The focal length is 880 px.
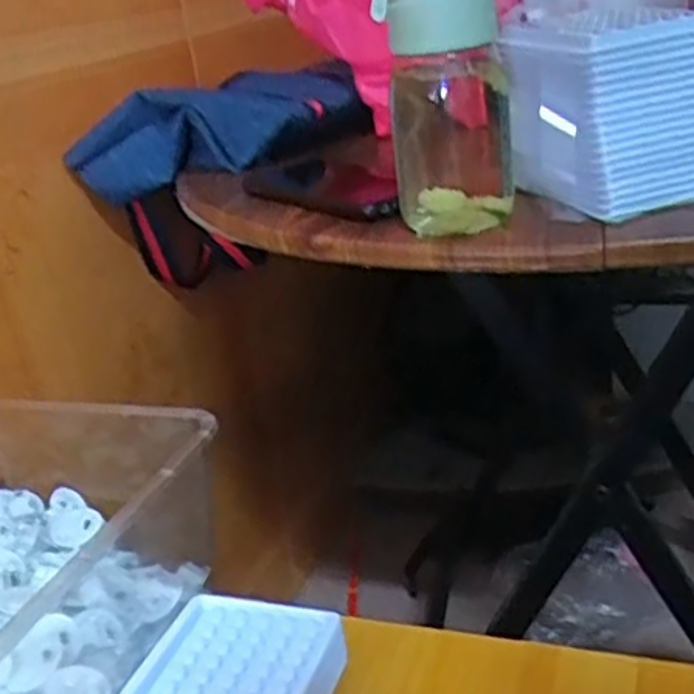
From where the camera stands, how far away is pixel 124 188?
841mm

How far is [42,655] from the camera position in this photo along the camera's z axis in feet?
1.524

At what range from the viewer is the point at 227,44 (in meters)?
1.001

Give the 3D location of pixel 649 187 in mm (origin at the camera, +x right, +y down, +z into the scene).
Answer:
(189, -100, 545)

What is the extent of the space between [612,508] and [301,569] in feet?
2.250

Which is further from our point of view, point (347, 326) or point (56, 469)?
point (347, 326)

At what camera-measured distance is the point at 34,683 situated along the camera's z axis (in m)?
0.456

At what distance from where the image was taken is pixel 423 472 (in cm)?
146.4

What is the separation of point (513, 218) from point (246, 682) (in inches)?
13.03

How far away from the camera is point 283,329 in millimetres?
1270

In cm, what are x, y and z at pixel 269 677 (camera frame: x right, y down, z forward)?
(-4.3, 18.2, 47.7)

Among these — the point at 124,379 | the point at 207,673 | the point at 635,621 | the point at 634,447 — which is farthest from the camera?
the point at 634,447

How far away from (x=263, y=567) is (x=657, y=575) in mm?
657

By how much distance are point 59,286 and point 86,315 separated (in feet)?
0.160

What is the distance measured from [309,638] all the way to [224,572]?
0.826 meters

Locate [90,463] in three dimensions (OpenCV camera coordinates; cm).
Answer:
(-18.7, 8.5, 64.8)

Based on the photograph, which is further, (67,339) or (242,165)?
(67,339)

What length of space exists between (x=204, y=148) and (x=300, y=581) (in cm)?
78.9

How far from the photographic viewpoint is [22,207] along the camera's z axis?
785 millimetres

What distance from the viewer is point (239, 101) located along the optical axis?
2.504 ft

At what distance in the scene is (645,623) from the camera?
45.25 inches

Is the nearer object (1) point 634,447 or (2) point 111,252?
(2) point 111,252

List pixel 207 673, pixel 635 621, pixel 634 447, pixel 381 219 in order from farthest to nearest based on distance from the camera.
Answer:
pixel 634 447
pixel 635 621
pixel 381 219
pixel 207 673
